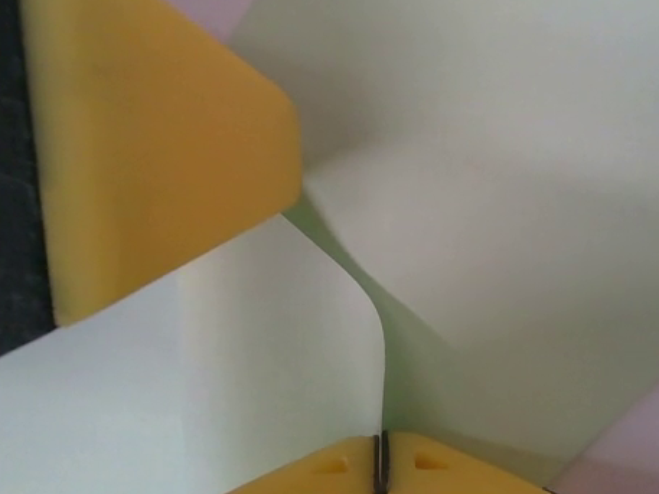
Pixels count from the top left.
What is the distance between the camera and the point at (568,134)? 8 centimetres
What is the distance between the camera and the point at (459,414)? 9 centimetres
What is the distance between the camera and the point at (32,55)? 5 centimetres
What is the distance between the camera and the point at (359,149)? 10 centimetres
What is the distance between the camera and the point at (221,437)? 11 centimetres
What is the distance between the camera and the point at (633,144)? 8 centimetres
